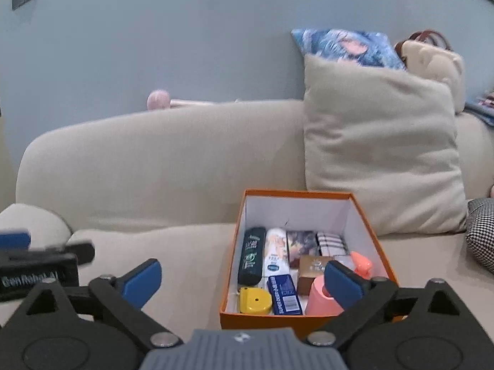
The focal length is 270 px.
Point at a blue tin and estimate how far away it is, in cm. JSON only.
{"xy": [283, 294], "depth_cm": 41.3}
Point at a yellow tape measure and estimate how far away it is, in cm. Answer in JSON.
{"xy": [254, 301], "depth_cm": 38.9}
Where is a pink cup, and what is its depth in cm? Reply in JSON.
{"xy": [320, 299], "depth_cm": 32.8}
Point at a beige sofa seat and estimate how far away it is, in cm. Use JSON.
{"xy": [184, 244], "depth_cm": 57.7}
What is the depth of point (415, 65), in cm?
60.6
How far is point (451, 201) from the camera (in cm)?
49.3
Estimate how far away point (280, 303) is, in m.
0.397
